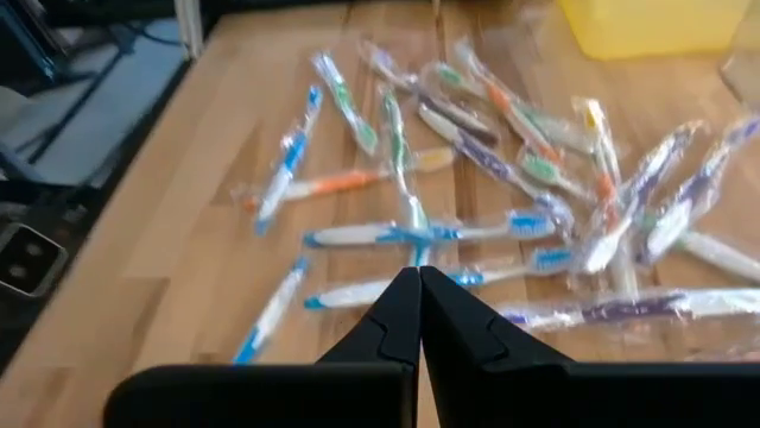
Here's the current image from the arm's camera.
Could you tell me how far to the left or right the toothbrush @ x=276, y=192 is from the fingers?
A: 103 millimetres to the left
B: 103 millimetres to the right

A

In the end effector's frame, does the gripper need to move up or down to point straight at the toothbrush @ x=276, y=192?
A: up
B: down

B

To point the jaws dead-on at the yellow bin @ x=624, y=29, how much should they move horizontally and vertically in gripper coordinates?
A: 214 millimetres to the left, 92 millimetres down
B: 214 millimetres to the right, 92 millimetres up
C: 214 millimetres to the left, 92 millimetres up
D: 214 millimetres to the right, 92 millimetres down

B

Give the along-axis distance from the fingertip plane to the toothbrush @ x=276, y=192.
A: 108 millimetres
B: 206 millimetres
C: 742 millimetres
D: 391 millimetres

B

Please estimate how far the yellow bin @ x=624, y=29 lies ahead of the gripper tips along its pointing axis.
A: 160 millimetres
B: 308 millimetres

B

